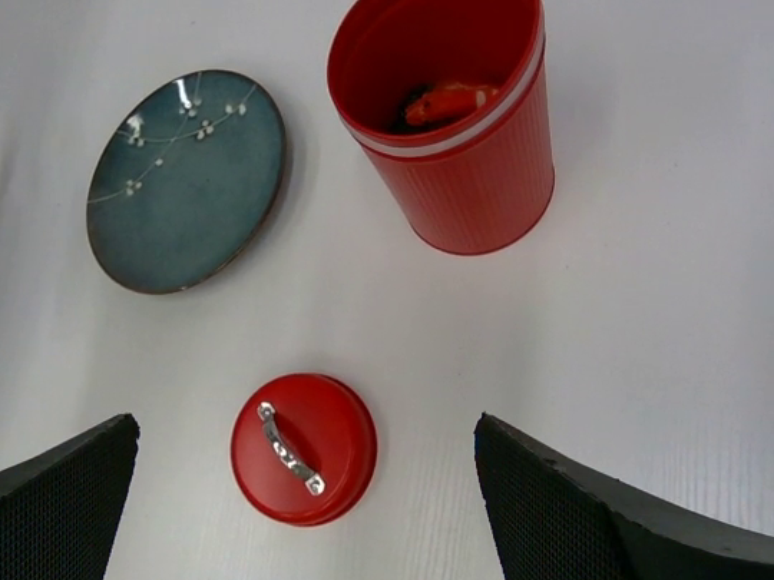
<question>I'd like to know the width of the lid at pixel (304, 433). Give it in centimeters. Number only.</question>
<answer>10.7</answer>
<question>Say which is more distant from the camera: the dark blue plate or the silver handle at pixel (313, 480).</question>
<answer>dark blue plate</answer>
